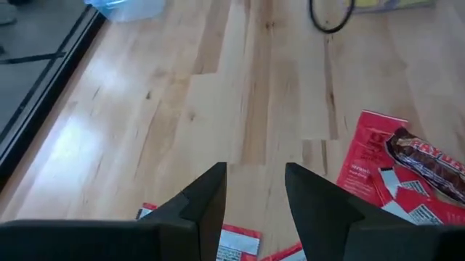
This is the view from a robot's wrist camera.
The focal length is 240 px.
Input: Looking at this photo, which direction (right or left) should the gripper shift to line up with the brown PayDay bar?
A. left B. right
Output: B
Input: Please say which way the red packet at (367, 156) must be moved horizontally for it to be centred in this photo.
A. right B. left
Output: B
